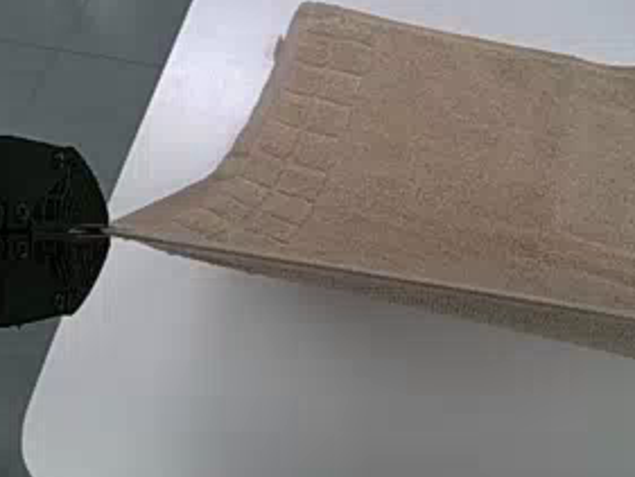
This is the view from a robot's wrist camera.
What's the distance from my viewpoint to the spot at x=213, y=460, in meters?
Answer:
~0.263 meters
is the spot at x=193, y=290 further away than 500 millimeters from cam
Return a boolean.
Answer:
false
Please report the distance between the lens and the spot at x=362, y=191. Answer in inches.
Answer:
~12.9 inches
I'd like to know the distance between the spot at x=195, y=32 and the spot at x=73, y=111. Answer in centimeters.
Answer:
~115.7 centimeters
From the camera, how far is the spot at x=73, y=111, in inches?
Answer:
~53.2 inches
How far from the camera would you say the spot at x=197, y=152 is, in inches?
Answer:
~13.5 inches
